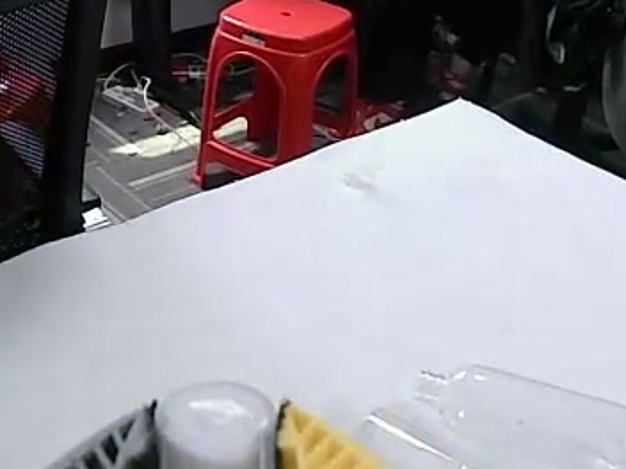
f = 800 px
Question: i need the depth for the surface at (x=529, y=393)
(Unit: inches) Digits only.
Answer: 18.8

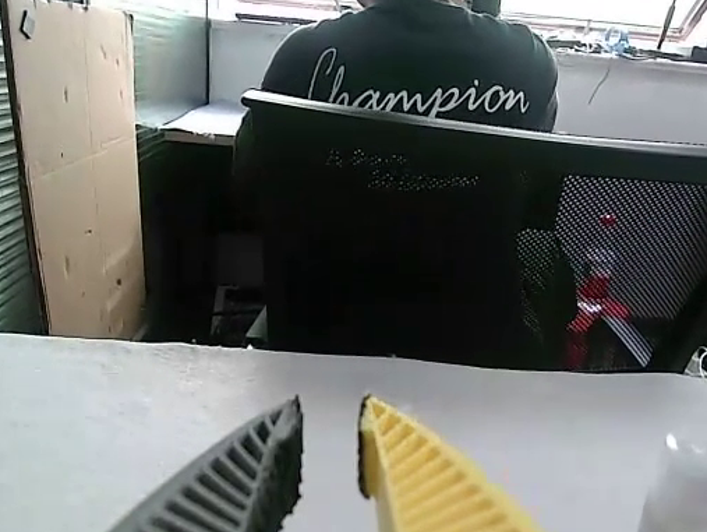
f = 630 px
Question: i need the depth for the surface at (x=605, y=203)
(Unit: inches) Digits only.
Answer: 19.6

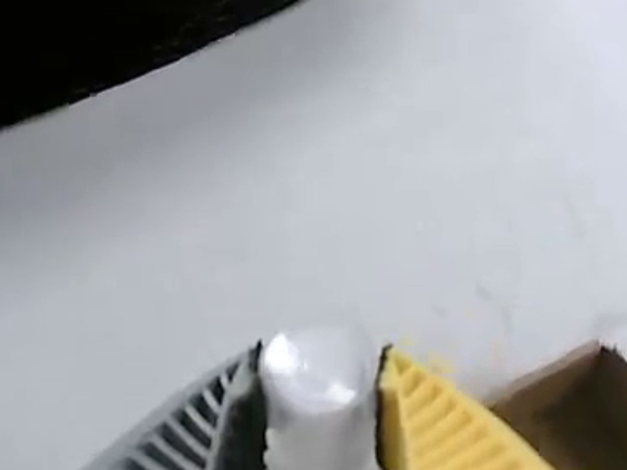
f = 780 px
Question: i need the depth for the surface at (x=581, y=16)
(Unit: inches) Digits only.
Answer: 17.7

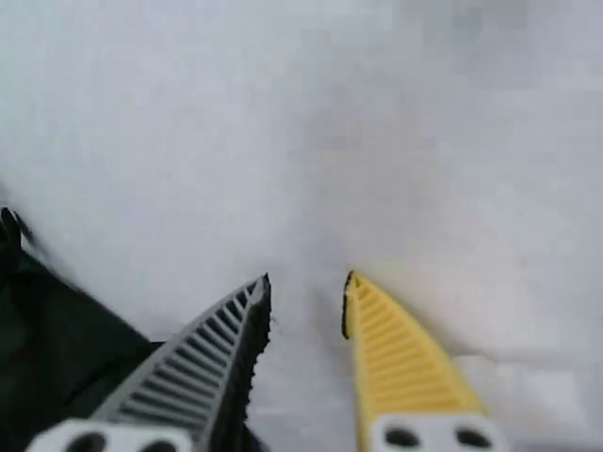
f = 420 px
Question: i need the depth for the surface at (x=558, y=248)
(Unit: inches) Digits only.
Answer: 3.6

